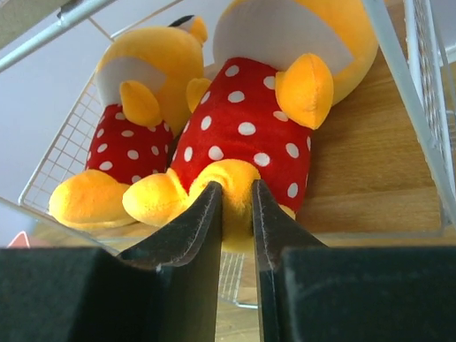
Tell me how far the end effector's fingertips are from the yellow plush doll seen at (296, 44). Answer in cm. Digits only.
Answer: 7.7
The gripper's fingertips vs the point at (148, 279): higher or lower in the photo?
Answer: higher
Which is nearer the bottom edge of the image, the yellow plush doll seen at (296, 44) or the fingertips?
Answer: the fingertips
